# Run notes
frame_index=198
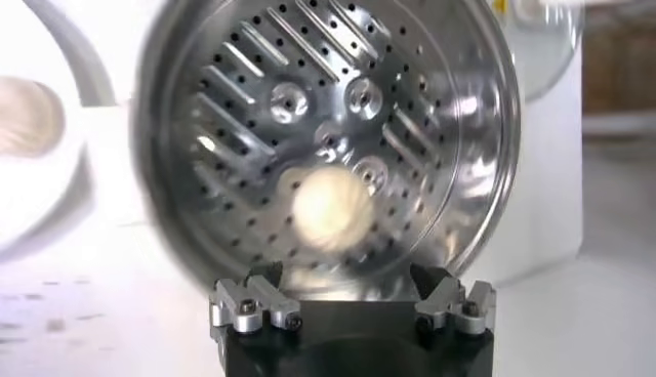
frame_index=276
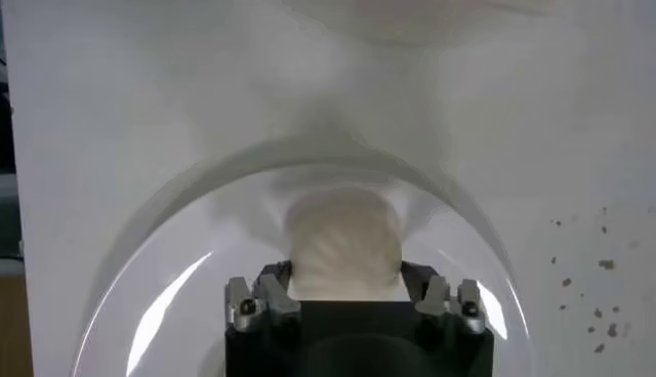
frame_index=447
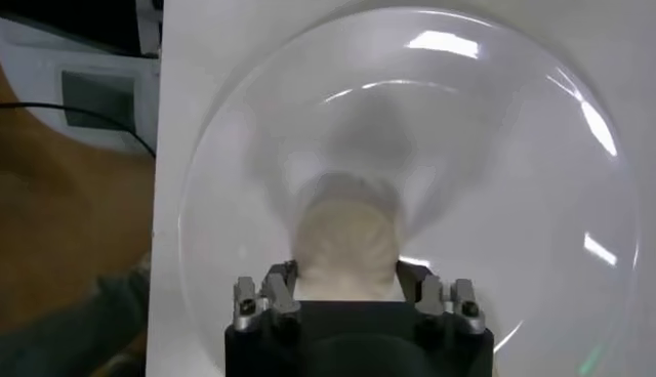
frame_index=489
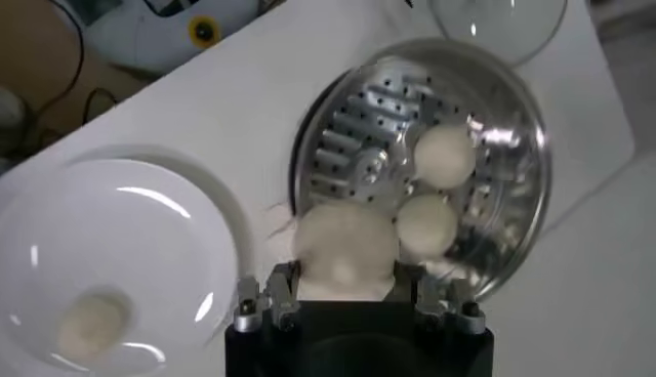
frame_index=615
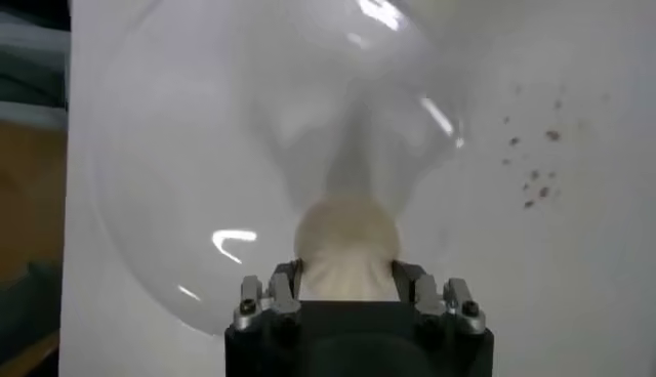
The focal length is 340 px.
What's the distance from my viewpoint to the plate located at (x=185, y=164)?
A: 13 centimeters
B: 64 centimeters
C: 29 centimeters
C: 29 centimeters

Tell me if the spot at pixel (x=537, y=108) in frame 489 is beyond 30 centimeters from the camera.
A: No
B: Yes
B: Yes

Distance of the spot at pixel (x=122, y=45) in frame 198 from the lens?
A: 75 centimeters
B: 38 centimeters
B: 38 centimeters

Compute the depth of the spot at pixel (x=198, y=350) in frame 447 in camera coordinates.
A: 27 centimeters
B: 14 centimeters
A: 27 centimeters

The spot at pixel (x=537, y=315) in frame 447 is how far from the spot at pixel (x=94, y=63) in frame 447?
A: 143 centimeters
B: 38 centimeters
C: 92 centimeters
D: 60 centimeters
C: 92 centimeters

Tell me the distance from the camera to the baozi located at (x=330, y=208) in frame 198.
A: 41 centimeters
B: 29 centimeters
B: 29 centimeters

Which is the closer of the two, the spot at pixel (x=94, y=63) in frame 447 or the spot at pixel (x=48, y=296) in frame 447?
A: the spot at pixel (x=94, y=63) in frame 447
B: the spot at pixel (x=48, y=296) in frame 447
A: the spot at pixel (x=94, y=63) in frame 447

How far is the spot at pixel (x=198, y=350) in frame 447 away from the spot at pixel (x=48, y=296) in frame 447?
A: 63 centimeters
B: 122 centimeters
B: 122 centimeters

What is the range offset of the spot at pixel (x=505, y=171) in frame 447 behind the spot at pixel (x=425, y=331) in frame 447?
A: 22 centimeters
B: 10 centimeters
B: 10 centimeters

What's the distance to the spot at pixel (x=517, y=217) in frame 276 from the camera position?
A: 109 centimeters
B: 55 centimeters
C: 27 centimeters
C: 27 centimeters

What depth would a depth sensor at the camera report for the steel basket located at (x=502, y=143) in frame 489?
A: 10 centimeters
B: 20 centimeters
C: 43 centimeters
C: 43 centimeters

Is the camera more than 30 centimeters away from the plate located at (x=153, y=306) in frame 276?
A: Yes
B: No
B: No

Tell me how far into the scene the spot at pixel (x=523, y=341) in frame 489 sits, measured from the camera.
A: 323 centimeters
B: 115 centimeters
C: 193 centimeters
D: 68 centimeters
D: 68 centimeters

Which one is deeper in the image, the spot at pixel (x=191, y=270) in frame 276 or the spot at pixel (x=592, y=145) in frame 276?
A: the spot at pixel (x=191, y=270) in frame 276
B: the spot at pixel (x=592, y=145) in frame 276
B: the spot at pixel (x=592, y=145) in frame 276

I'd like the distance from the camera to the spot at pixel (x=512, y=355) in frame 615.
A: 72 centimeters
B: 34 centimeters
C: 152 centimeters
B: 34 centimeters

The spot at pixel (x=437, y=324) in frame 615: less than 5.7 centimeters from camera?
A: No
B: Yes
A: No

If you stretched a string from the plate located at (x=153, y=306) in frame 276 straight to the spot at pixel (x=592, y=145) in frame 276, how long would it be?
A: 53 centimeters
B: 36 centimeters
B: 36 centimeters

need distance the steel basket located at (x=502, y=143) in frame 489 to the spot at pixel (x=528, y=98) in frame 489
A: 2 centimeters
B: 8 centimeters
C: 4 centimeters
B: 8 centimeters

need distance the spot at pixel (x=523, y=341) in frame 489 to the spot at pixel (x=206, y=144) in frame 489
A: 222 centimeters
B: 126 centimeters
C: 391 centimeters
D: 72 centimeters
D: 72 centimeters

